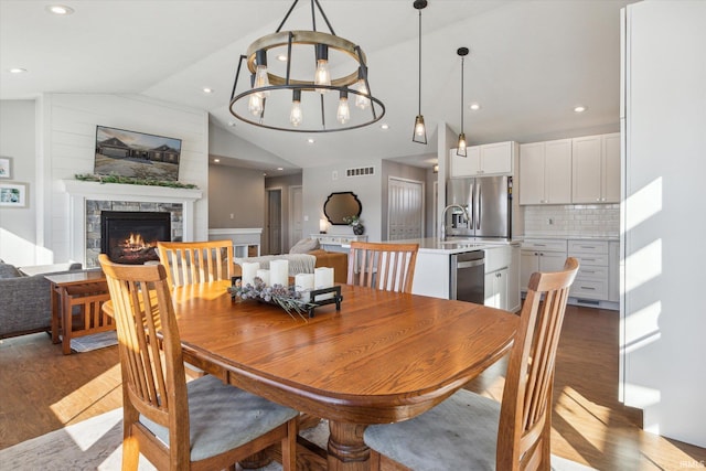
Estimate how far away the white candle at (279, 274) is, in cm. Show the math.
Edges: (282, 259), (282, 286)
Physical span ≈ 12.0 cm
Span in the image = 286 − 259 = 27 px
Focal length ≈ 390 px
Depth = focal length × physical span / span in the image = 390 × 12.0 / 27 = 173.3 cm
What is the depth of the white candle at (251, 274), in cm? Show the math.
Edges: (246, 261), (246, 286)
Physical span ≈ 11.3 cm
Span in the image = 286 − 261 = 25 px
Depth = focal length × physical span / span in the image = 390 × 11.3 / 25 = 176.3 cm
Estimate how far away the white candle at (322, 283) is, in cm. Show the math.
Edges: (323, 266), (324, 299)
Physical span ≈ 14.1 cm
Span in the image = √((324 − 323)² + (299 − 266)²) = 33 px
Depth = focal length × physical span / span in the image = 390 × 14.1 / 33 = 166.6 cm
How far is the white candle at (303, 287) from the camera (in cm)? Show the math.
Edges: (304, 273), (304, 301)
Physical span ≈ 11.9 cm
Span in the image = 301 − 273 = 28 px
Depth = focal length × physical span / span in the image = 390 × 11.9 / 28 = 165.8 cm
